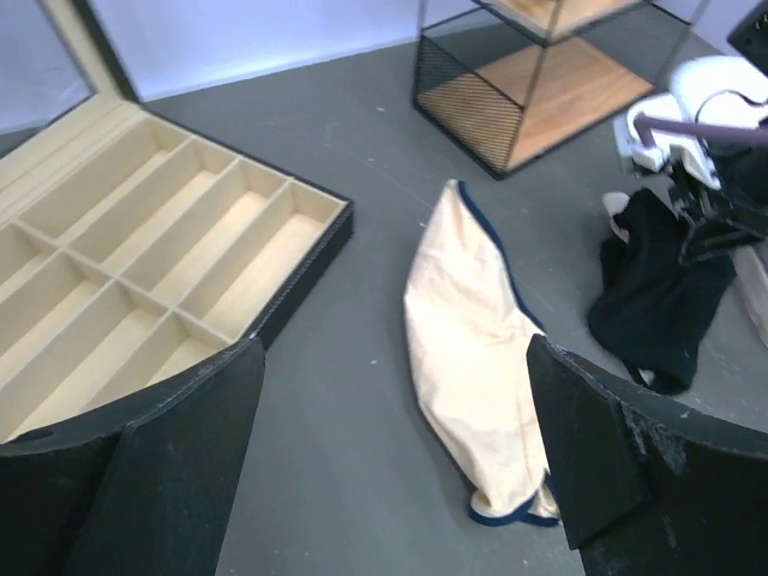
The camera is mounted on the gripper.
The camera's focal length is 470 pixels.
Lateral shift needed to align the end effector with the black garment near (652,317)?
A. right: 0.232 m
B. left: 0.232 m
A
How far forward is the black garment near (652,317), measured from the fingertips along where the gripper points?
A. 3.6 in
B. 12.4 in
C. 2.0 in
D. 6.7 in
D
